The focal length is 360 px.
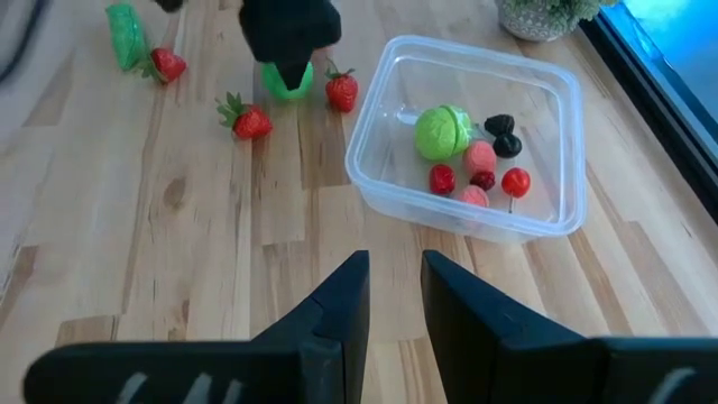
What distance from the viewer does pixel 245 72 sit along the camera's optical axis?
0.386 m

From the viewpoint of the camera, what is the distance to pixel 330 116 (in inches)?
14.26

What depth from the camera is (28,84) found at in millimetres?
364

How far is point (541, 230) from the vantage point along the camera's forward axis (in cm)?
25.0

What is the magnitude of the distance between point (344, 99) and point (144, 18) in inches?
10.77

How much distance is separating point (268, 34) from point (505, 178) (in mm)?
224

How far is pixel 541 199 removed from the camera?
327mm

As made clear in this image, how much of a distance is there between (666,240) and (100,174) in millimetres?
496

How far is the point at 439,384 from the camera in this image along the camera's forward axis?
249 mm

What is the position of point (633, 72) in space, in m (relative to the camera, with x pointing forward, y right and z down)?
(0.394, 0.292, -0.144)

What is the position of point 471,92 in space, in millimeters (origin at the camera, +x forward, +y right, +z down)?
(381, 112, -116)

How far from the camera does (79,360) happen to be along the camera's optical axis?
0.035 metres

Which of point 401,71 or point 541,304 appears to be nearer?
point 541,304

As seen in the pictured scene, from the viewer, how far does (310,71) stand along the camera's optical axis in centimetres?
34.2

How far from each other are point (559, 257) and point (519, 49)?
26.0 cm

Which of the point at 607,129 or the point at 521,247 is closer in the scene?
the point at 521,247

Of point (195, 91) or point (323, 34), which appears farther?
point (195, 91)
